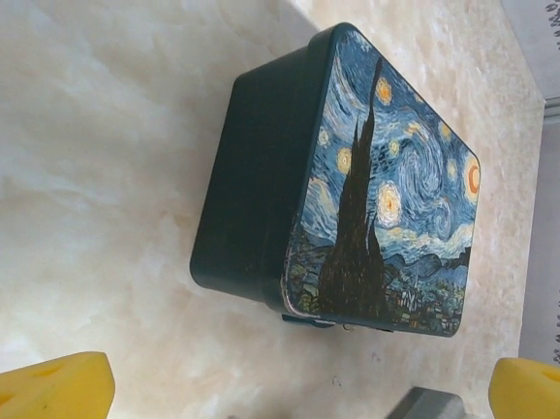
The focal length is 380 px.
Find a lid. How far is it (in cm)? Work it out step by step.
Pixel: (377, 258)
Edges: (367, 325), (409, 86)
Span in pixels = √((409 − 367)² + (325 − 86)²) = 243 px
Real span ≈ 12.6 cm
Distance from the camera = focal length × real span ÷ span in pixels = 380 × 12.6 ÷ 243 = 19.7 cm
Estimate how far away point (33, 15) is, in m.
0.146
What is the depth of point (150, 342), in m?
0.182
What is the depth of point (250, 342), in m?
0.226
